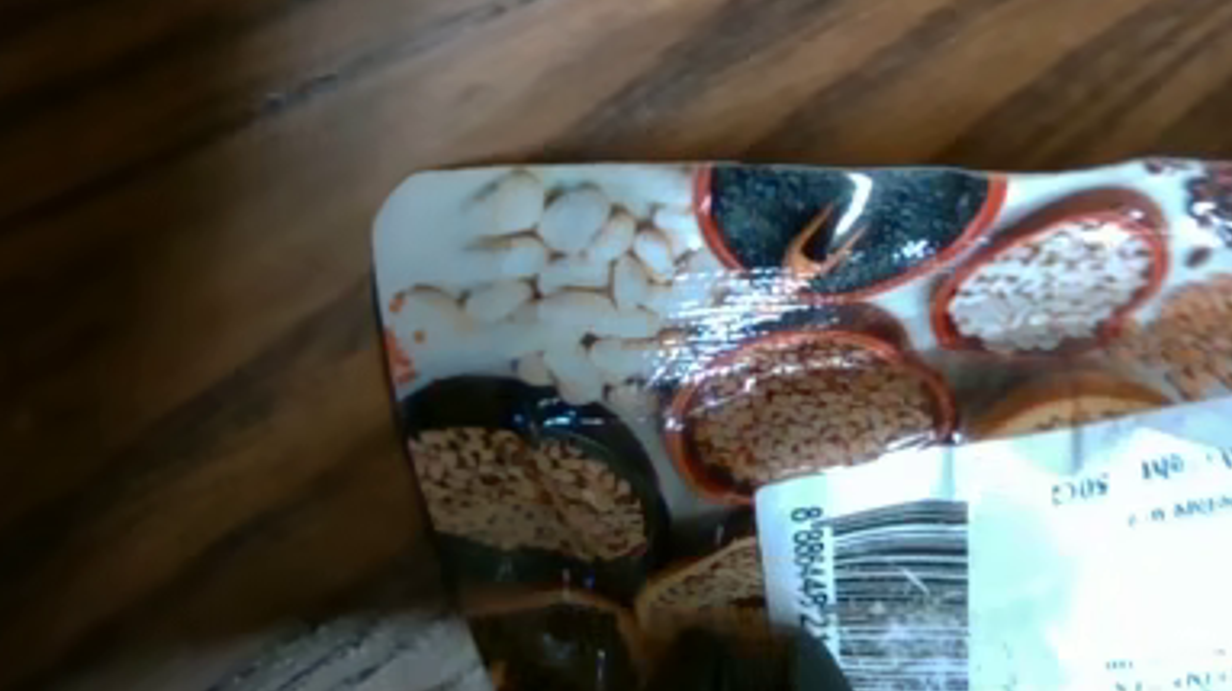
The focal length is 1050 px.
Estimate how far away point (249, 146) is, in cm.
6.8
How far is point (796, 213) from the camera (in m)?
0.082
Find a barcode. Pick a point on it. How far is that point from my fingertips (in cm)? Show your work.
Where the fingertips would meet: at (743, 684), depth ≈ 9.5 cm
Barcode: at (902, 547), depth ≈ 8.8 cm
Ahead = object depth − fingertip depth = 8.8 − 9.5 = -0.7 cm
Right of the fingertips ≈ 1.4 cm
Down from the fingertips ≈ -1.4 cm
Straight-line distance = √(ahead² + right² + down²) = √((-0.7)² + 1.4² + (-1.4)²) = 2.1 cm
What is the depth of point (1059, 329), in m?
0.092
